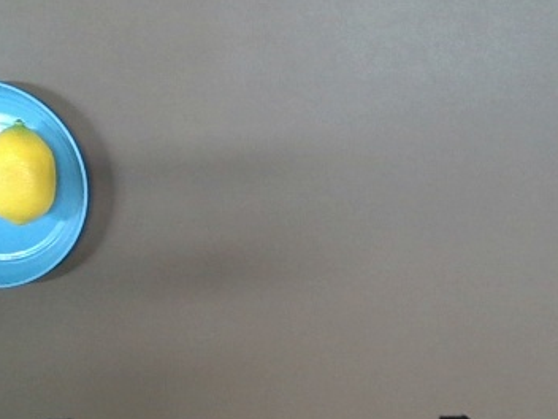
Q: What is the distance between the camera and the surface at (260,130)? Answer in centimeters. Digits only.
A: 59.0
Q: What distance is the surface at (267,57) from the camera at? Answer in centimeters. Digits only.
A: 57.7
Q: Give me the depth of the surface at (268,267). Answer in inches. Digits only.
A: 24.3
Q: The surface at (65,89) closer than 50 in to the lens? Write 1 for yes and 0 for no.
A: 1
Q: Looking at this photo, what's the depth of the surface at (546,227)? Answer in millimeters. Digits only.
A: 589
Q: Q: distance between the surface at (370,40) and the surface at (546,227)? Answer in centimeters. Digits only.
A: 24.9
